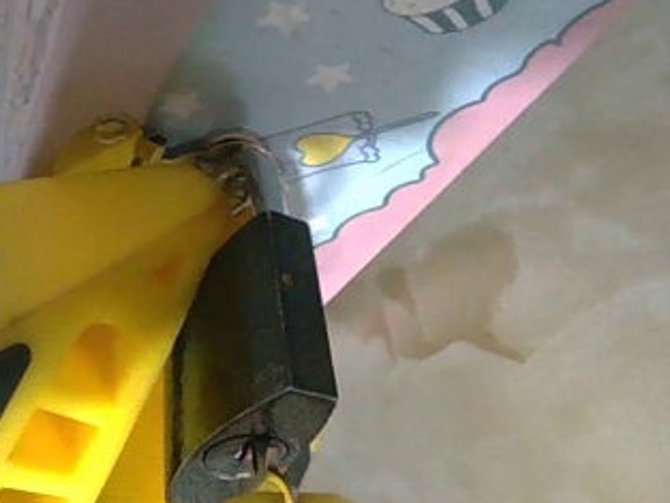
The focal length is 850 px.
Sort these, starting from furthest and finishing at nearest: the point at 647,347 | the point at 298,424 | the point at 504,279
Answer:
1. the point at 504,279
2. the point at 647,347
3. the point at 298,424

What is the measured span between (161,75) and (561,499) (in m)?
0.095

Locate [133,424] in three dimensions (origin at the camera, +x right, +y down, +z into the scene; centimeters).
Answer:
(-3.0, 2.5, 12.3)

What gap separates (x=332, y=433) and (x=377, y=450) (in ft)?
0.055

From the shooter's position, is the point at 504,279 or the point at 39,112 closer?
the point at 39,112

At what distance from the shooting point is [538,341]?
154mm

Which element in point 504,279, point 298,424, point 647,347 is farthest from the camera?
point 504,279

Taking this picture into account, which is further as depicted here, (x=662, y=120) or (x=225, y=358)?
(x=662, y=120)

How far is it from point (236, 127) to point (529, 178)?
0.066 m

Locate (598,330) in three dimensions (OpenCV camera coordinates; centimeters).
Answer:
(4.4, 1.3, 14.5)

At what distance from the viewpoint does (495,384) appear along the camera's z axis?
0.525 feet

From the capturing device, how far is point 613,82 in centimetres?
15.1

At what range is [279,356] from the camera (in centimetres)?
9.9

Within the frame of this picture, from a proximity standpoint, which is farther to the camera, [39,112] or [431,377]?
[431,377]

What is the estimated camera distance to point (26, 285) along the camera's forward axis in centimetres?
10.0

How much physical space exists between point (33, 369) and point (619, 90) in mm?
108

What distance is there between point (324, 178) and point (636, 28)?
0.064 meters

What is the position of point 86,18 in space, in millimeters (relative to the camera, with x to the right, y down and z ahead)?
(-31, -30, 104)

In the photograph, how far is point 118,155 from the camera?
0.392 ft

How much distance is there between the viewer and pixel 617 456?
0.452ft

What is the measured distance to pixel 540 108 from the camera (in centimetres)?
16.3

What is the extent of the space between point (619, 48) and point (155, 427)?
0.336ft

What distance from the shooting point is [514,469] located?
0.503 ft
